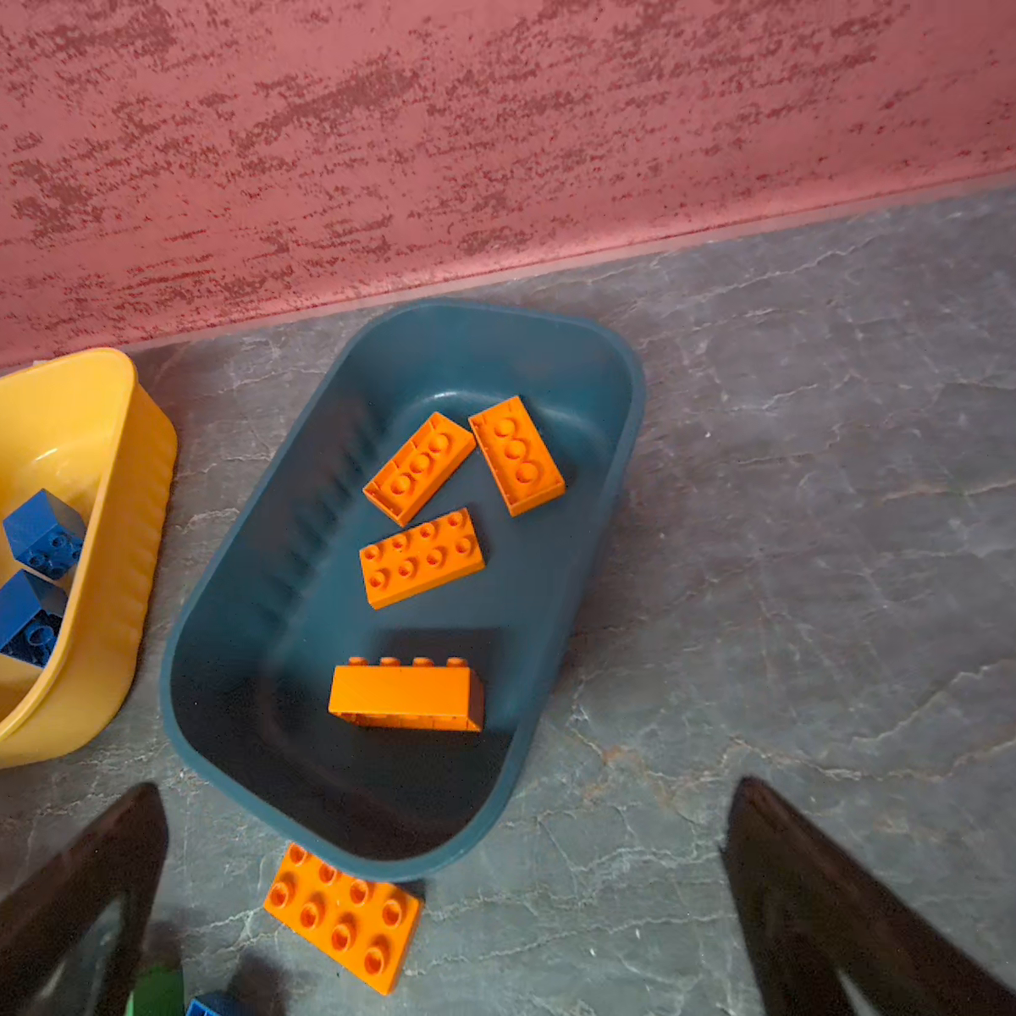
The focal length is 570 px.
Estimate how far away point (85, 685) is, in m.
0.287
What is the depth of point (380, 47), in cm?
32.1
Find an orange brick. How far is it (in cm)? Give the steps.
Location: (341, 915)
Opposite edges: (268, 895), (408, 944)
Apparent size = √((408 − 268)² + (944 − 895)²) = 148 px
Physical size ≈ 6.3 cm
Distance from the camera = focal length × physical size ÷ apparent size = 570 × 6.3 ÷ 148 = 24.3 cm
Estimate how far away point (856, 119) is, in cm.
34.0
